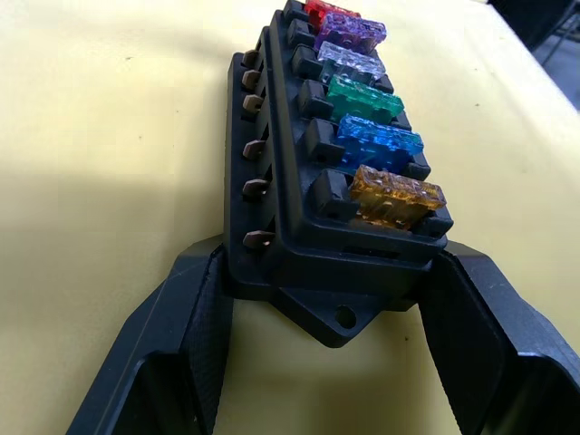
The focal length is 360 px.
Between the point at (124, 140) and the point at (34, 217), which is at greater depth? Answer: point at (124, 140)
Identify whichever of the point at (391, 216) and the point at (536, 142) lies farther from the camera. Answer: point at (536, 142)
How much distance separates the camera from the point at (293, 354)? Give it in cm. Number only. Answer: 9
For this photo, is the point at (191, 65) or the point at (373, 102) closer to the camera? Answer: point at (373, 102)
Measure the point at (293, 354) to the point at (373, 102), straight line. Give it in cm. Number only. Answer: 7
Calculate the distance from the point at (124, 140) to the point at (191, 65). Give it in cm. Number only. Answer: 5
